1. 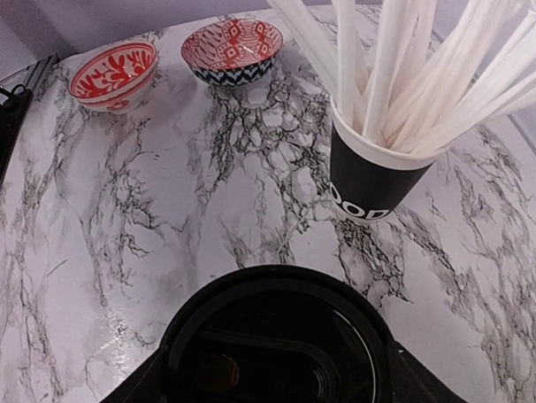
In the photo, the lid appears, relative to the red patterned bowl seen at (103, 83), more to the right.
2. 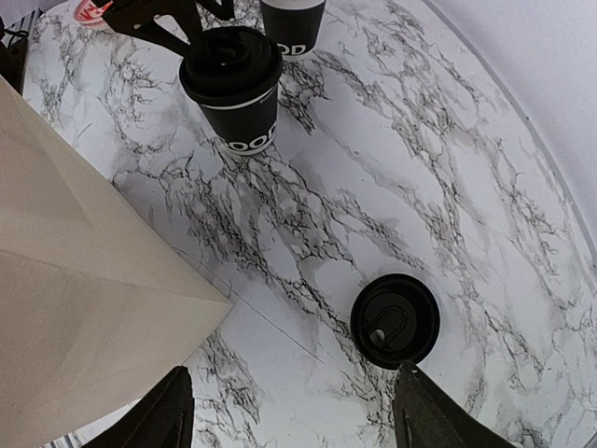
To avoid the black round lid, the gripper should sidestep left.
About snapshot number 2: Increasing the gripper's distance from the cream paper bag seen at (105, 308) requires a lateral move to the right.
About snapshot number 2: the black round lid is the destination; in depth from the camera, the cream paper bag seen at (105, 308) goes farther
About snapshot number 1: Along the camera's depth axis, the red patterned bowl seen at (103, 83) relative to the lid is farther.
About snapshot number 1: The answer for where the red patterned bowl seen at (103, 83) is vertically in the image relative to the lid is up.
